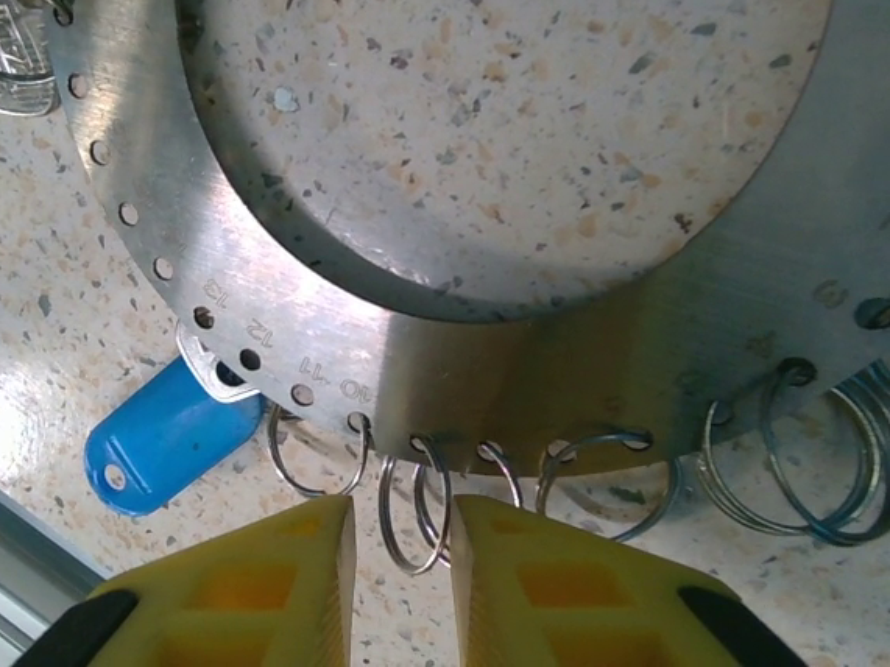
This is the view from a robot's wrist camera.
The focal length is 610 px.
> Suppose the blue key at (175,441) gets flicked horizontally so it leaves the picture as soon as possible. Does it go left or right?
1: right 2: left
2: left
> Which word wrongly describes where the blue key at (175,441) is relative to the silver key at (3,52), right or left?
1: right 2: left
2: left
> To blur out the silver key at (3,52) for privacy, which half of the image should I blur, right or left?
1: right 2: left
2: left
